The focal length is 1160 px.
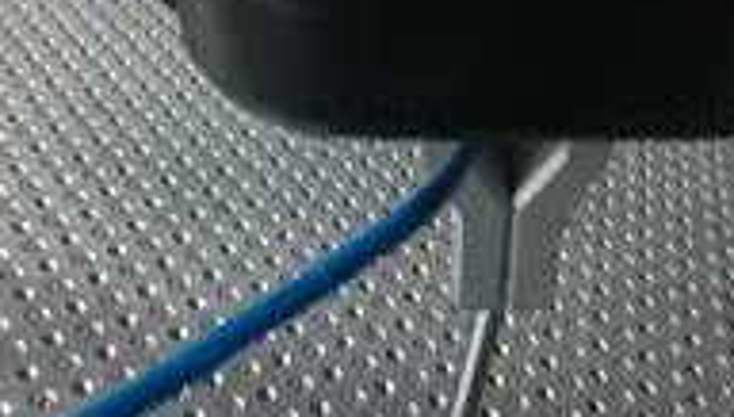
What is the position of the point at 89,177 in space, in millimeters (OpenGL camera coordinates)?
(-122, 13, -520)

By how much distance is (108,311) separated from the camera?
442 mm

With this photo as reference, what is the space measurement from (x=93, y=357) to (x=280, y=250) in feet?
0.336

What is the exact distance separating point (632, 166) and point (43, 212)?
30.4 centimetres

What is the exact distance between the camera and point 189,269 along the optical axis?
0.472 m

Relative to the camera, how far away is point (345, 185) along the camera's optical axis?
1.804 ft

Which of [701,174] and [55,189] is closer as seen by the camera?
[55,189]

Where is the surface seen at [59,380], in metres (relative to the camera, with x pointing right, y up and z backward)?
(-0.106, -0.060, -0.407)

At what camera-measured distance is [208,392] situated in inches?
16.28

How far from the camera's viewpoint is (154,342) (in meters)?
0.432

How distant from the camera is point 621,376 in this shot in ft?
1.504

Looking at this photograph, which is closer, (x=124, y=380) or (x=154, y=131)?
(x=124, y=380)

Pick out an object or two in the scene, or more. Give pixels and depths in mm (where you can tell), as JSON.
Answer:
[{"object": "cable", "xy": [170, 376]}, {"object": "thin post", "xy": [464, 399], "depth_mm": 385}]

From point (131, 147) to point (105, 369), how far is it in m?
0.157

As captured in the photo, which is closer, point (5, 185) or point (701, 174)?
point (5, 185)

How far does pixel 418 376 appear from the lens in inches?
17.39

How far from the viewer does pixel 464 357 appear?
1.496ft

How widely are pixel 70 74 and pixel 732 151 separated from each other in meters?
0.361
